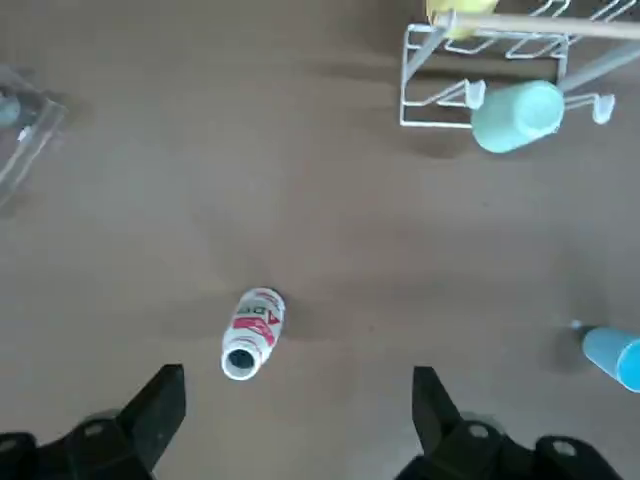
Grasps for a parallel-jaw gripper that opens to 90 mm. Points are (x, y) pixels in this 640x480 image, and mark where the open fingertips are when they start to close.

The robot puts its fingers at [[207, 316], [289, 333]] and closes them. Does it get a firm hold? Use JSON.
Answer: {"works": false, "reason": "slips"}

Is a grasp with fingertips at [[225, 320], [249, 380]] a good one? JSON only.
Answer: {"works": true}

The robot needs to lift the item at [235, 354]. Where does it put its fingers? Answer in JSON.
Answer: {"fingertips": [[203, 339], [286, 352]]}

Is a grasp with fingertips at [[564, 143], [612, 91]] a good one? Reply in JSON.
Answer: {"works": true}

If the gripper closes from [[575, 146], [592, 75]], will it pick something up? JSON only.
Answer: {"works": true}

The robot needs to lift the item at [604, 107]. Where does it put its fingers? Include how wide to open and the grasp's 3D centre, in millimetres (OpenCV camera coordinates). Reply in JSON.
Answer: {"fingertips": [[580, 142], [588, 80]], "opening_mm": 68, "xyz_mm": [297, -152, 436]}

